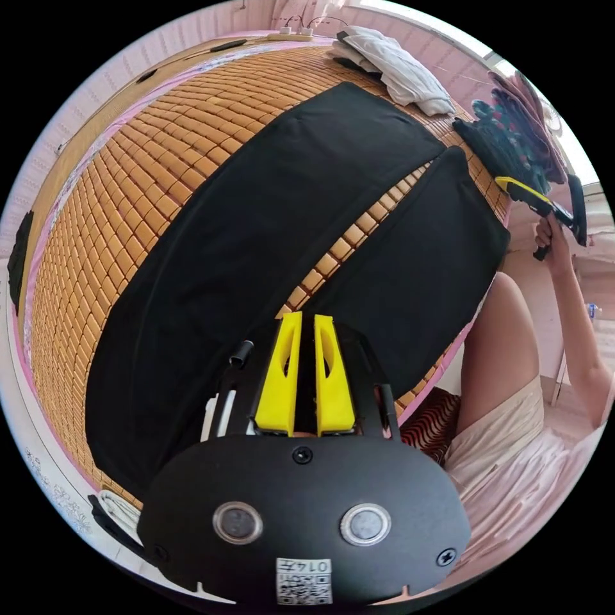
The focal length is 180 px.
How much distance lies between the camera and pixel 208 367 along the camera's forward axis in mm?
163

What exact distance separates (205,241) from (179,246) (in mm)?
34

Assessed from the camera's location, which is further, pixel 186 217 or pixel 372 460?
pixel 186 217

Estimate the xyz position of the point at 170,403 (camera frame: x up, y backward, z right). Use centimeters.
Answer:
(-10.4, -15.5, -16.2)

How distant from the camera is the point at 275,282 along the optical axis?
0.17 m

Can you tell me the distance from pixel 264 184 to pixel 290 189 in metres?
0.03

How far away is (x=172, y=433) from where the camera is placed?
0.15 metres

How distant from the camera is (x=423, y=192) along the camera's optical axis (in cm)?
20.0

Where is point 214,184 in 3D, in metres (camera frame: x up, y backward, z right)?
(0.154, -0.163, -0.113)

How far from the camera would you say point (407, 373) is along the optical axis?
195mm

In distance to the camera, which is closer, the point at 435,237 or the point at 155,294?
the point at 155,294

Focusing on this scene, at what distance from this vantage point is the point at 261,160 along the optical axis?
0.17 meters

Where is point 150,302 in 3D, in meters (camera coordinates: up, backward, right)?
(0.013, -0.155, -0.180)

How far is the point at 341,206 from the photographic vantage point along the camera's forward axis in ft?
0.60

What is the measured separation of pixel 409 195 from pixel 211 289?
0.28m

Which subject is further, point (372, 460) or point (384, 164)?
point (384, 164)

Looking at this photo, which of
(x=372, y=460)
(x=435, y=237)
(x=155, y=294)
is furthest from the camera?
(x=435, y=237)

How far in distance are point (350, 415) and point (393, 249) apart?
7.49 inches

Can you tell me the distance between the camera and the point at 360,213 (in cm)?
18.5

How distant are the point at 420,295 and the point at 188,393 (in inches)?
11.60

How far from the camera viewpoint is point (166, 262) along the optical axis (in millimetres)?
158

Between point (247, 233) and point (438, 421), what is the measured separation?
507 millimetres

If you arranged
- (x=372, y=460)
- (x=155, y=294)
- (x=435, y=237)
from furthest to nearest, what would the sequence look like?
(x=435, y=237) > (x=155, y=294) > (x=372, y=460)
